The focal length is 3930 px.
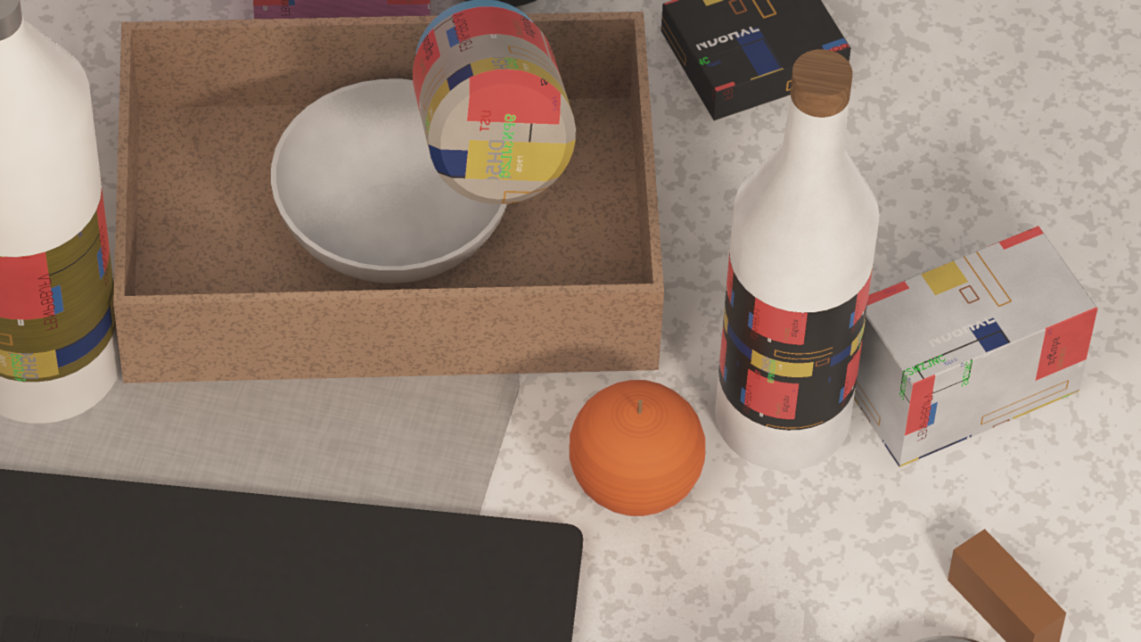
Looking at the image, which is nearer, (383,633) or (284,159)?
(383,633)

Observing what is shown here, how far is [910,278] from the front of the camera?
2.154 m

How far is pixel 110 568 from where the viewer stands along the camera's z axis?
2114 millimetres

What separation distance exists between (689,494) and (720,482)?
0.063 feet

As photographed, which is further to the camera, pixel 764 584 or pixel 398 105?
pixel 398 105

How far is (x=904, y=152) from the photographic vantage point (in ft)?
7.575

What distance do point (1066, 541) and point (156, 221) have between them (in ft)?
1.807

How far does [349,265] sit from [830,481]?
292 mm

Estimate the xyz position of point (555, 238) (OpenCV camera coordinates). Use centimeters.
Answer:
(-0.8, -4.7, 226.1)

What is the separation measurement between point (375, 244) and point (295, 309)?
0.114 metres

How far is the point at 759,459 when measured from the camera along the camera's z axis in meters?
2.172

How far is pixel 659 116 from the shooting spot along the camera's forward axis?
2321 mm

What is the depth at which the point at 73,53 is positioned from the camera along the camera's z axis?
2339 mm

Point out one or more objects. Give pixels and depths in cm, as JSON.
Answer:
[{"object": "block", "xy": [1004, 592], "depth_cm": 209.6}, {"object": "jar", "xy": [492, 102], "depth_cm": 212.2}]

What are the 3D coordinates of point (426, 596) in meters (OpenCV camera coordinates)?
(-0.077, 0.148, 2.107)

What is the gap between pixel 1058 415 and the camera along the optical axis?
2202 mm

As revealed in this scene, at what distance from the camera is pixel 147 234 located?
2.256 meters
